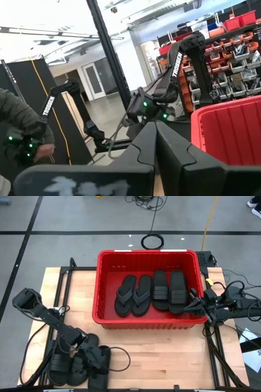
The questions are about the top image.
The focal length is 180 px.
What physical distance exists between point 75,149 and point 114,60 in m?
2.37

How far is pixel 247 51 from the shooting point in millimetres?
2031

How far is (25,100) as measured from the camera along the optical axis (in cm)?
222.3

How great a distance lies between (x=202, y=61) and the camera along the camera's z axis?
672 millimetres

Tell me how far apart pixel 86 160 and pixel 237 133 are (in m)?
2.87

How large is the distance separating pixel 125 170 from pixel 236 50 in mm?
2483

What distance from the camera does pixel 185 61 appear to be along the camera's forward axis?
8.498ft

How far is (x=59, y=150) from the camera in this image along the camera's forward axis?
2.59 metres

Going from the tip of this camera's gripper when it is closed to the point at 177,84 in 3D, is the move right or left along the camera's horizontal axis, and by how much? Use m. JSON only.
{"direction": "right", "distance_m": 0.142}

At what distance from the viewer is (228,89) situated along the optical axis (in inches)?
87.58

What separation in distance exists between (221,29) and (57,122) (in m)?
2.59

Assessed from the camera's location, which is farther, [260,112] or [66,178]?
[260,112]

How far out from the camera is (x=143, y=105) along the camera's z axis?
1.696 ft

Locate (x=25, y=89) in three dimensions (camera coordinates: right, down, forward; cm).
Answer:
(-132.7, -10.7, 226.6)

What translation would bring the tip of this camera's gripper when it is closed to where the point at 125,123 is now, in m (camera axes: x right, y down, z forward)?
(-0.032, 0.068, 0.502)

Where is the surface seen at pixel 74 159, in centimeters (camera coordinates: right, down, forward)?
(-86.7, 95.4, 275.6)

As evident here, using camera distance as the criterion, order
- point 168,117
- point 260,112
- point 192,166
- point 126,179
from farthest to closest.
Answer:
point 168,117 > point 260,112 > point 192,166 > point 126,179

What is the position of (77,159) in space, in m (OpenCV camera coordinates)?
(-0.835, 0.975, 2.816)

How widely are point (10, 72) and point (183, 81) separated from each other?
7.750ft

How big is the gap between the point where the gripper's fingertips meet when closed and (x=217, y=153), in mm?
445

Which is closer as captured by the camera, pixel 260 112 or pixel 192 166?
pixel 192 166

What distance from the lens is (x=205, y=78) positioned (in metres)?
0.68

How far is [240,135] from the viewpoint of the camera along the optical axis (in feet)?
1.47

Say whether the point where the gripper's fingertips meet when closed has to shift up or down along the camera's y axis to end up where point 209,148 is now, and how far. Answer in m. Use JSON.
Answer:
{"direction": "down", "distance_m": 0.115}

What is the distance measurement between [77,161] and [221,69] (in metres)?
2.49

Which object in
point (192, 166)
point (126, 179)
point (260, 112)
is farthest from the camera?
point (260, 112)

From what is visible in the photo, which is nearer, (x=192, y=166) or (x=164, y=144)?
(x=192, y=166)
